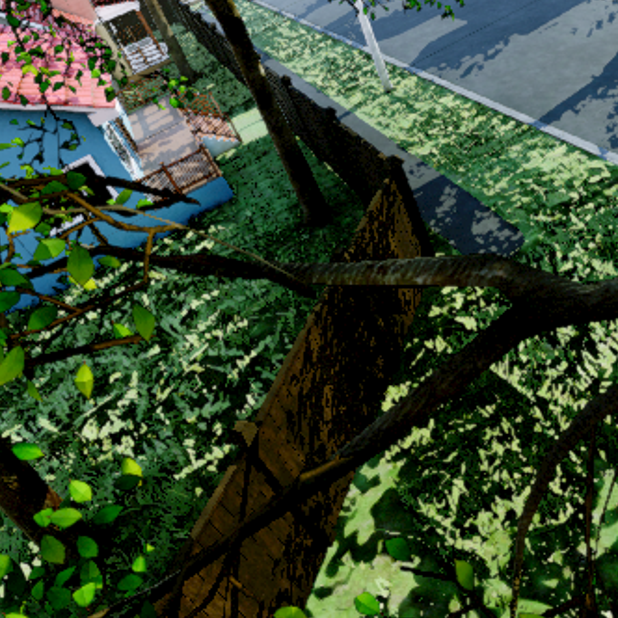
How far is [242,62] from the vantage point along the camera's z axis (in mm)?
12050

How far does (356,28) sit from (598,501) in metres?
23.5

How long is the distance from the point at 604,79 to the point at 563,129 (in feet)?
8.19

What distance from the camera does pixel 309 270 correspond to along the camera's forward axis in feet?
8.77

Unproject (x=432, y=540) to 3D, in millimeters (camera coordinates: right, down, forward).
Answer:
(1633, 2885, 8014)

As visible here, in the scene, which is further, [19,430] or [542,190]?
[19,430]

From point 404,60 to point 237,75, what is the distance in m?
7.81

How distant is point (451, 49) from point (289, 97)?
7.65 m

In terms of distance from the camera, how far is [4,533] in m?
11.1

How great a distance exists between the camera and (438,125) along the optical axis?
15.6m

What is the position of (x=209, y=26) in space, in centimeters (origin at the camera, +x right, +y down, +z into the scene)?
(-400, -1141, 2343)

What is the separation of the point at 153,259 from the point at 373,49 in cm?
1722

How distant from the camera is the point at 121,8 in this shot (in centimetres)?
2922

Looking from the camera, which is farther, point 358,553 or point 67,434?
point 67,434

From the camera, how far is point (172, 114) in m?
22.3

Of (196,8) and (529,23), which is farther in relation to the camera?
(196,8)

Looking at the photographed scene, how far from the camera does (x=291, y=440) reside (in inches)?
308

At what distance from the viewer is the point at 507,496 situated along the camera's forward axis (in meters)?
7.94

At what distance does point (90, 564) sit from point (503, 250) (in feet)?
31.9

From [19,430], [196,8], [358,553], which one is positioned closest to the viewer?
[358,553]

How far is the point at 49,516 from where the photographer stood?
2.76 meters

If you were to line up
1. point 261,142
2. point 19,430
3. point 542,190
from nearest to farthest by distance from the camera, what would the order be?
point 542,190 → point 19,430 → point 261,142

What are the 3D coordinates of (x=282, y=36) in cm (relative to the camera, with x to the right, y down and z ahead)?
(-137, -1362, 2849)
